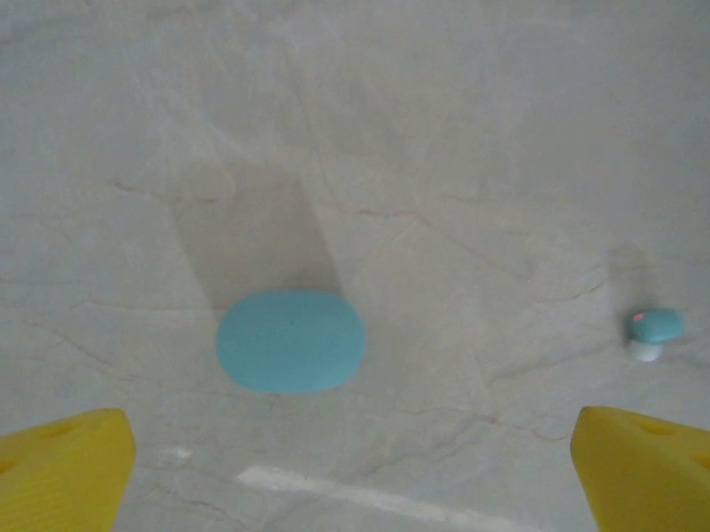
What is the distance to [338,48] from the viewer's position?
204 millimetres

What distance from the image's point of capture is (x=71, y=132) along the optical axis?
195 mm

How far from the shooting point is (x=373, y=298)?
20.0 centimetres

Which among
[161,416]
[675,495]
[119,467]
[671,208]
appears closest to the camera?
[675,495]

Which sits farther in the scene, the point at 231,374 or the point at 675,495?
the point at 231,374

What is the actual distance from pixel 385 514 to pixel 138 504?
0.360 feet

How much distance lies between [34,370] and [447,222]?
0.196 meters

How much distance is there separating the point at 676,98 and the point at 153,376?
28.4cm

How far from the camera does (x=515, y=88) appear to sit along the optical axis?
0.209m

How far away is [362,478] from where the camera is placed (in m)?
0.196

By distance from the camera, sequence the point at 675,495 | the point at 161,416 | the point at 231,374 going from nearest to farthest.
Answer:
the point at 675,495, the point at 231,374, the point at 161,416

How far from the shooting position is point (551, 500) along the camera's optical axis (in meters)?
0.201

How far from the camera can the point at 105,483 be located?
81 mm

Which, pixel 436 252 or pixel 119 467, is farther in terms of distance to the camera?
pixel 436 252

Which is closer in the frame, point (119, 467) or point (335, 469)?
point (119, 467)

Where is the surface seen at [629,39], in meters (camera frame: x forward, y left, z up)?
(0.215, -0.140, 0.114)

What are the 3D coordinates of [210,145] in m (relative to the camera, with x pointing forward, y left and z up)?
(0.198, 0.063, 0.056)

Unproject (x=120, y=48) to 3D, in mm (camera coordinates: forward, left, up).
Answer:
(198, 105, 101)

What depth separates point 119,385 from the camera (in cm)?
19.1

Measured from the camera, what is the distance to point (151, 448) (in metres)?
0.191

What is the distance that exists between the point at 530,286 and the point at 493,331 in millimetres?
28

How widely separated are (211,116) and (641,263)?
216 millimetres

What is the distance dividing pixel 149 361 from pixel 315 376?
3.06 inches
